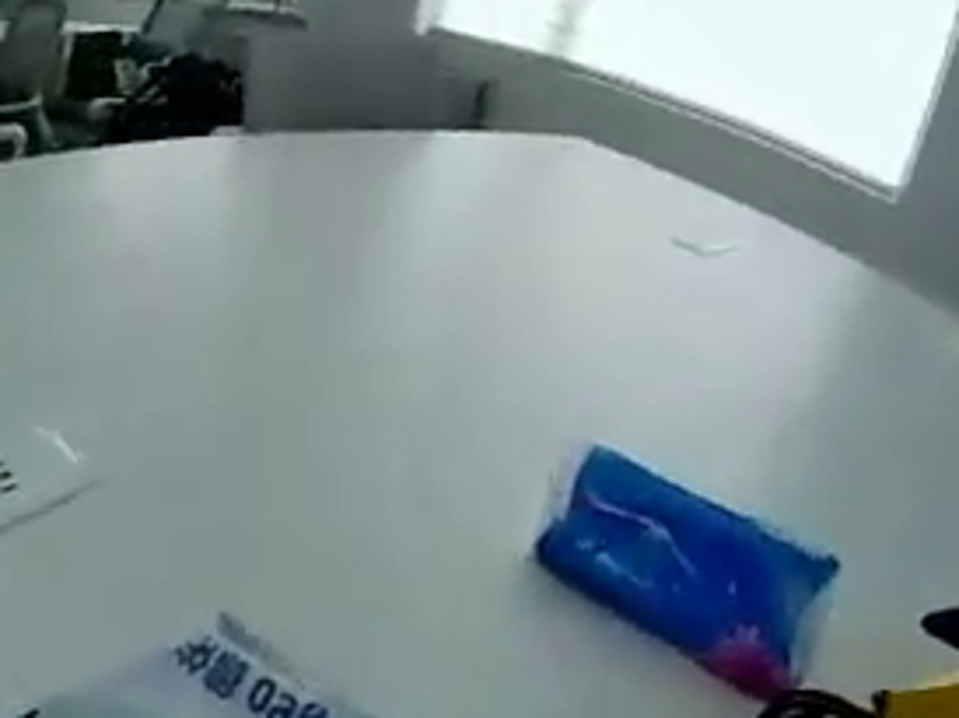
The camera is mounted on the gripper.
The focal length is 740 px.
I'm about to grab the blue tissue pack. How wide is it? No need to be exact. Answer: I'd put it at 6 cm.
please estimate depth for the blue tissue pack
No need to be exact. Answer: Its depth is about 31 cm.
